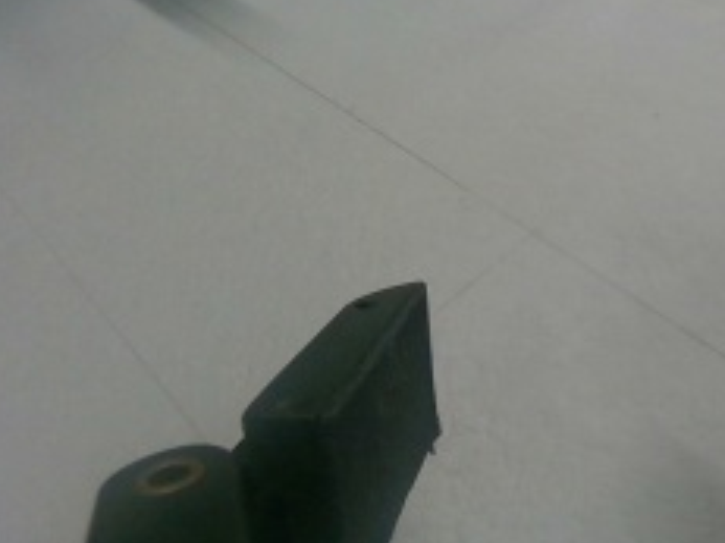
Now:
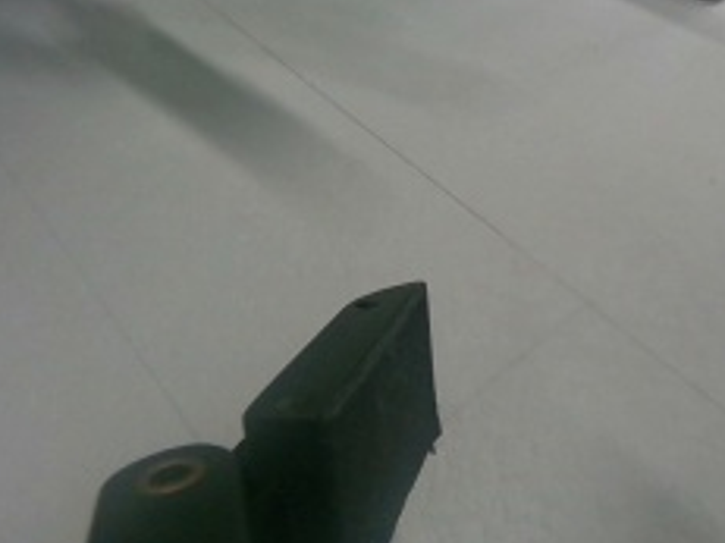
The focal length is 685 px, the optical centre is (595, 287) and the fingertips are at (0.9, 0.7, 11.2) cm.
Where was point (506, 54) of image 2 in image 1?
[455, 17]
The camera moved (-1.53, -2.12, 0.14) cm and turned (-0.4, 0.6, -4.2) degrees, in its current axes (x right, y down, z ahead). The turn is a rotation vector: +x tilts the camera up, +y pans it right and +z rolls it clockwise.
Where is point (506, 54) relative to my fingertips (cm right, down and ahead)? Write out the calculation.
In image 1: (455, 17)
Lens distortion: small
With the camera's turn undone = (455, 17) rotated by (0.4, -0.6, 4.2) degrees = (468, 1)
Shift in y = 1 − 54 = -53 px
Pixels from centre = 1 − 287 = -286 px
Depth = (focal length × move down − pixels from centre × move ahead) / shift = (685 × (-2.12) − (-286) × 0.14) / (-53) = (-1452.2 − (-40.04)) / (-53) = -1412.16 / (-53) = 26.6 cm
Right of the camera = (x − centre x) × depth / focal length = (506 − 595) × 26.6 / 685 = -3.5 cm
Down from the camera = (y − centre y) × depth / focal length = (54 − 287) × 26.6 / 685 = -9.0 cm
Offset = (right, down, depth) − fingertips = (-3.5, -9.0, 26.6) − (0.9, 0.7, 11.2) = (-4.4, -9.7, 15.4) cm
If I closed now, would that point be between the fingertips? no
